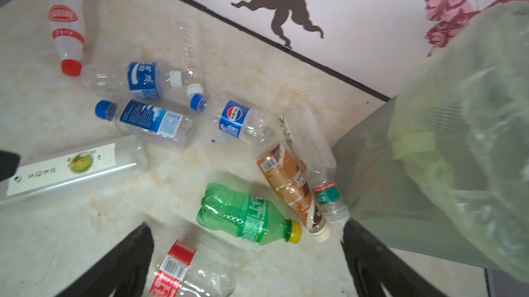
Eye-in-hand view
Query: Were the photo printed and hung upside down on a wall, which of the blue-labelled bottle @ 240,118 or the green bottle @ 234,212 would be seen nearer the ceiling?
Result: the green bottle
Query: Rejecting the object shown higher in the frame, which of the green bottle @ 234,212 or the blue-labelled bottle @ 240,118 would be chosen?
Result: the green bottle
